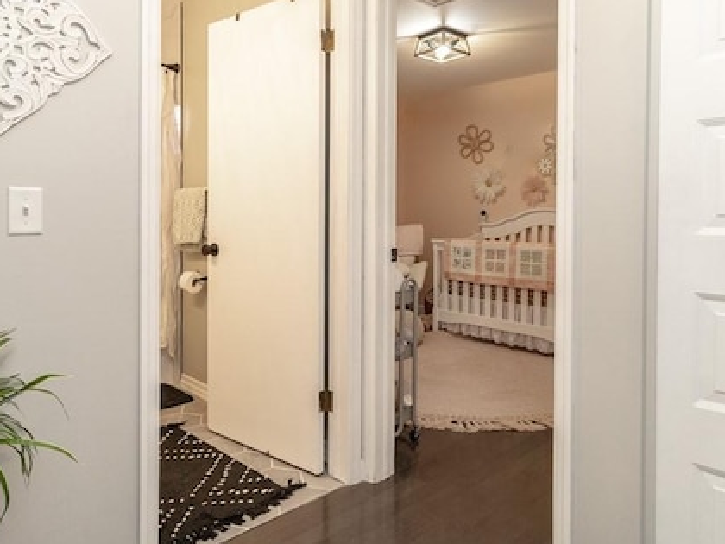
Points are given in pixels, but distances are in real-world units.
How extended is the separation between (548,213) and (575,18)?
3.81 meters

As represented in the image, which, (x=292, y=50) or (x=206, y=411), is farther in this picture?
(x=206, y=411)

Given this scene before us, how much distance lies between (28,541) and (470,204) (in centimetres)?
581

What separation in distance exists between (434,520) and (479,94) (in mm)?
5404

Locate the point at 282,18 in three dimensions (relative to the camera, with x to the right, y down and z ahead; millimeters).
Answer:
(-354, -1126, 2524)

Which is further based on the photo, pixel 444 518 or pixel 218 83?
pixel 218 83

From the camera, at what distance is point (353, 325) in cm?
238

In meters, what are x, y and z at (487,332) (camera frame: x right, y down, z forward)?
(1.13, 0.54, 5.24)

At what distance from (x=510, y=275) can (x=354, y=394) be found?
296 centimetres

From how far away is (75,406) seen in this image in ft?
5.30

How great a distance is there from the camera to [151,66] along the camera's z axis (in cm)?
169

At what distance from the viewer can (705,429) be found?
4.87 feet

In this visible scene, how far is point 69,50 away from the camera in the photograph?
1.53 meters

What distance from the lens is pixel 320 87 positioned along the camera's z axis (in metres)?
2.37

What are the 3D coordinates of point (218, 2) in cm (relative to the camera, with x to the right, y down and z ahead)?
(-83, -156, 329)

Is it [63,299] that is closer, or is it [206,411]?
[63,299]

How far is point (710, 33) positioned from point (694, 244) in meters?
0.53

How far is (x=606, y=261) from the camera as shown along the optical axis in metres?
1.64

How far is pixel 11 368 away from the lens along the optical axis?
4.90 feet

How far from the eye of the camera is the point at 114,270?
1.67 m

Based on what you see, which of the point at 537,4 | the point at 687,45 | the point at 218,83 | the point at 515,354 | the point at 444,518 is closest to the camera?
the point at 687,45

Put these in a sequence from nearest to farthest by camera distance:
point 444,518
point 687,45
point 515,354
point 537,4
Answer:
point 687,45
point 444,518
point 537,4
point 515,354

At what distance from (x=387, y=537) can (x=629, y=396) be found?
0.96m
